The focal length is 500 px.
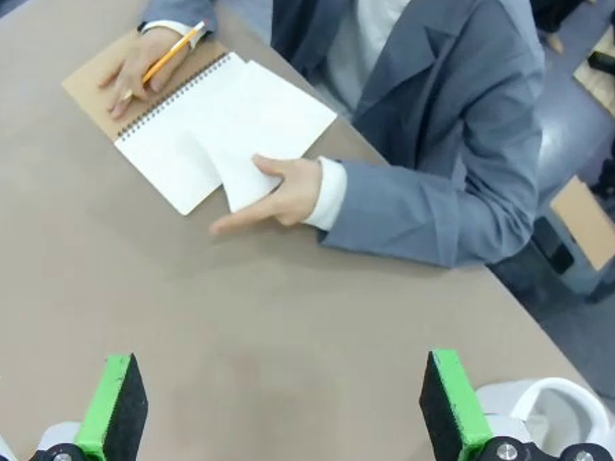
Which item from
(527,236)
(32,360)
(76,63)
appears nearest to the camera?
(32,360)

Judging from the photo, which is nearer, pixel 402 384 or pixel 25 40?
pixel 402 384

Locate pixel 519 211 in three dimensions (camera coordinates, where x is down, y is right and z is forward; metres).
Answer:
(-0.024, 0.258, 0.572)

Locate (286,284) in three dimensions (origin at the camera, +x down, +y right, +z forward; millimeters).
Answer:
(62, -25, 573)

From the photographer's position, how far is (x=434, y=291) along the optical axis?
59.2cm

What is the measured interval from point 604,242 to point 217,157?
1091mm

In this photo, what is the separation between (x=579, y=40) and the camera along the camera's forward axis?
2026 mm

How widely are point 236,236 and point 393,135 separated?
0.906 feet

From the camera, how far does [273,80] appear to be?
65.8 centimetres

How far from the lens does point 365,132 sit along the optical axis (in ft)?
2.375

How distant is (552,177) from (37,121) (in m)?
1.728

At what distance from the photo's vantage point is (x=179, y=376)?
52.6cm

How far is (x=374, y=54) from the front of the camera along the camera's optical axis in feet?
2.185

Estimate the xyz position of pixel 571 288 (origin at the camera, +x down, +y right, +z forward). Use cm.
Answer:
(14.6, 67.3, 114.5)

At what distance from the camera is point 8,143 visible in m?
0.588

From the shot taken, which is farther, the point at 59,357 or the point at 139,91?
the point at 139,91

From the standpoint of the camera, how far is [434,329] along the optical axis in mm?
576

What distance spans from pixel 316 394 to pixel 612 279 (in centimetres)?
141.5

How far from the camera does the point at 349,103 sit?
0.768 metres

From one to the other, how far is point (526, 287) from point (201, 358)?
1.062 metres

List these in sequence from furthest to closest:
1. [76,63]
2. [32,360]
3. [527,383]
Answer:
[76,63] → [32,360] → [527,383]

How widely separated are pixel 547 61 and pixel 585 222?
3.565ft

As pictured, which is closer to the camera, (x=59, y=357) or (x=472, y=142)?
(x=59, y=357)
